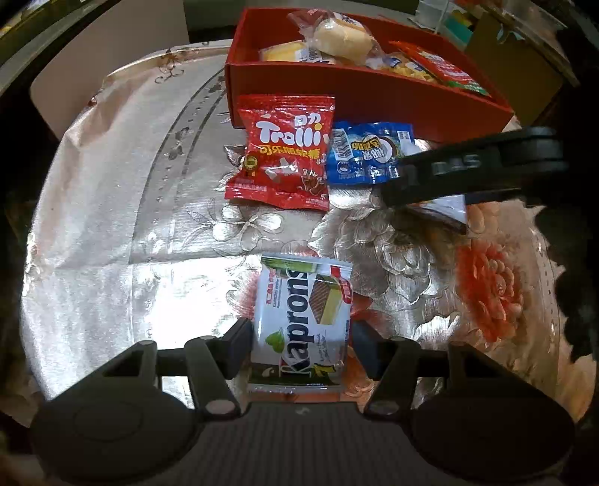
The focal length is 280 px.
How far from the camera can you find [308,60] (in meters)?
0.225

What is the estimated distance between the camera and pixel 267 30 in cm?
26.6

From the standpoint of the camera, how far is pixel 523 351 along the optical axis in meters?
0.185

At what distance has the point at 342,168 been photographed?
0.207 metres

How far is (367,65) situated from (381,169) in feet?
0.448

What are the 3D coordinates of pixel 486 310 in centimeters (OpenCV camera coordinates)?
(15.5, 4.3, 19.3)

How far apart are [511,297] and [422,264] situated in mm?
104

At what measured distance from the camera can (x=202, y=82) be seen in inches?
10.08

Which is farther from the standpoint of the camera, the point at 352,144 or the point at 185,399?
the point at 352,144

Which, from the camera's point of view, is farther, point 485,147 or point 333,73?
point 333,73

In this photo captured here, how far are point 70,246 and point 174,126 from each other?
14.5cm

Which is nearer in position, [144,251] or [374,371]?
[374,371]

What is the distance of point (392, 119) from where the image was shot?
0.224 metres

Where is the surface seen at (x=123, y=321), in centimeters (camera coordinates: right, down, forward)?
(-12.4, 4.3, 16.2)

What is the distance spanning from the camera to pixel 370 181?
20.7 centimetres

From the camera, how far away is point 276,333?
14.1cm

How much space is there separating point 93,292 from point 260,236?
136 millimetres

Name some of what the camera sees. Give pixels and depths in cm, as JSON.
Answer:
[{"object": "red Trolli bag", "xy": [286, 150], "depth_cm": 19.2}, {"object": "red box", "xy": [374, 99], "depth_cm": 20.3}, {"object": "shiny floral cloth", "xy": [112, 232], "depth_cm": 18.1}, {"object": "blue coconut packet", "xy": [369, 151], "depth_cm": 21.0}]
